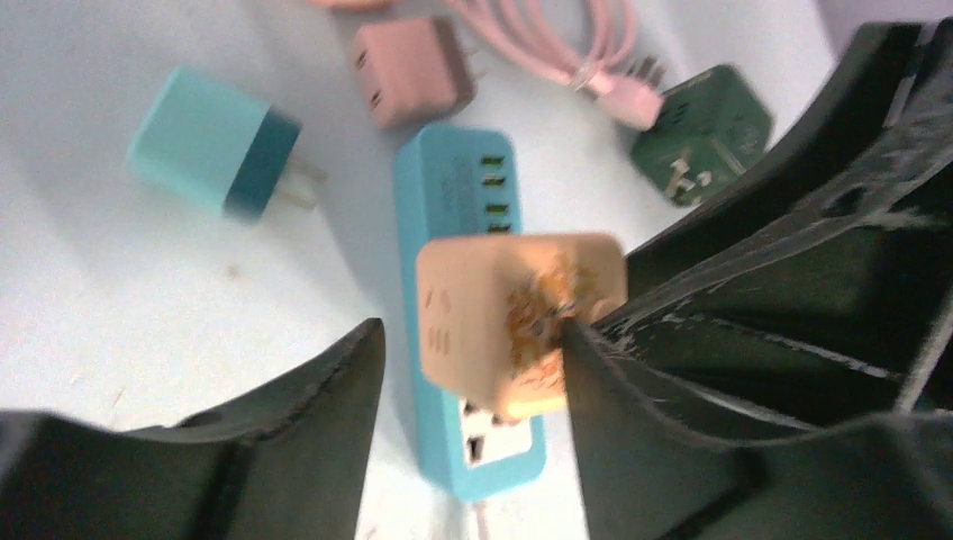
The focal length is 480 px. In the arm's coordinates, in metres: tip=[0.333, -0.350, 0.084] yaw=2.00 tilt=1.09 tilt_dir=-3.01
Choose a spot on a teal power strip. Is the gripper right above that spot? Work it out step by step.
Teal power strip: pixel (454, 168)
Where the gripper would land: (463, 328)
Offset right in the image: about 0.018 m
Offset up in the image: about 0.070 m
Image right, in the arm's axes = (cos(yaw), sin(yaw)) = (cos(2.00), sin(2.00)) = (-0.416, 0.909)
Image up, in the arm's axes = (-sin(yaw), cos(yaw)) = (-0.909, -0.416)
Move = offset right * image right + offset up * image up = 0.018 * (-0.416, 0.909) + 0.070 * (-0.909, -0.416) = (-0.071, -0.013) m
Target = tip + move = (0.333, -0.350) + (-0.071, -0.013) = (0.262, -0.363) m
Length of the move = sqrt((-0.071)^2 + (-0.013)^2) = 0.072 m
Lined up (within 0.02 m)? 0.072 >= 0.02, so no
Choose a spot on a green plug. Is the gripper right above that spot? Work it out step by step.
Green plug: pixel (702, 143)
Where the gripper would land: (463, 328)
Offset right in the image: about 0.159 m
Offset up in the image: about 0.102 m
Image right, in the arm's axes = (cos(yaw), sin(yaw)) = (cos(2.00), sin(2.00)) = (-0.416, 0.909)
Image up, in the arm's axes = (-sin(yaw), cos(yaw)) = (-0.909, -0.416)
Move = offset right * image right + offset up * image up = 0.159 * (-0.416, 0.909) + 0.102 * (-0.909, -0.416) = (-0.159, 0.102) m
Target = tip + move = (0.333, -0.350) + (-0.159, 0.102) = (0.174, -0.248) m
Length of the move = sqrt((-0.159)^2 + 0.102^2) = 0.189 m
Lined up (within 0.02 m)? 0.189 >= 0.02, so no
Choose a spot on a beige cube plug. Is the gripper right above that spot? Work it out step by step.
Beige cube plug: pixel (505, 284)
Where the gripper would land: (463, 328)
Offset right in the image: about 0.008 m
Offset up in the image: about 0.014 m
Image right, in the arm's axes = (cos(yaw), sin(yaw)) = (cos(2.00), sin(2.00)) = (-0.416, 0.909)
Image up, in the arm's axes = (-sin(yaw), cos(yaw)) = (-0.909, -0.416)
Move = offset right * image right + offset up * image up = 0.008 * (-0.416, 0.909) + 0.014 * (-0.909, -0.416) = (-0.016, 0.001) m
Target = tip + move = (0.333, -0.350) + (-0.016, 0.001) = (0.317, -0.349) m
Length of the move = sqrt((-0.016)^2 + 0.001^2) = 0.016 m
Lined up (within 0.02 m)? 0.016 < 0.02, so yes
